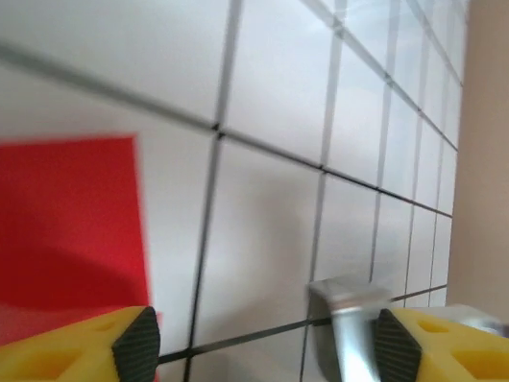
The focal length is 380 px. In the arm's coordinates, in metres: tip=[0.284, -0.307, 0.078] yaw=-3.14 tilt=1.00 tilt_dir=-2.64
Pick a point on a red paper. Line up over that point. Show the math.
Red paper: pixel (43, 232)
Going straight down, the gripper lands at: (112, 277)
Error right in the picture ≈ -0.022 m
Error up in the picture ≈ 0.019 m
Picture right, in the arm's axes = (cos(yaw), sin(yaw)) = (cos(-3.14), sin(-3.14)) = (-1.000, -0.002)
Picture up, in the arm's axes = (-sin(yaw), cos(yaw)) = (0.002, -1.000)
Move = error right × picture right + error up × picture up = -0.022 × (-1.000, -0.002) + 0.019 × (0.002, -1.000) = (0.022, -0.019) m
Target = tip + move = (0.284, -0.307) + (0.022, -0.019) = (0.306, -0.326) m
Distance to move = √(0.022² + (-0.019)²) = 0.029 m
Already lined up (within 0.02 m)? 0.029 ≥ 0.02, so no
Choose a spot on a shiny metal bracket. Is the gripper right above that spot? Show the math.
Shiny metal bracket: pixel (352, 337)
Going straight down, the gripper lands at: (112, 277)
Error right in the picture ≈ 0.053 m
Error up in the picture ≈ -0.023 m
Picture right, in the arm's axes = (cos(yaw), sin(yaw)) = (cos(-3.14), sin(-3.14)) = (-1.000, -0.002)
Picture up, in the arm's axes = (-sin(yaw), cos(yaw)) = (0.002, -1.000)
Move = error right × picture right + error up × picture up = 0.053 × (-1.000, -0.002) + (-0.023) × (0.002, -1.000) = (-0.053, 0.023) m
Target = tip + move = (0.284, -0.307) + (-0.053, 0.023) = (0.231, -0.284) m
Distance to move = √((-0.053)² + 0.023²) = 0.058 m
Lined up (within 0.02 m)? 0.058 ≥ 0.02, so no
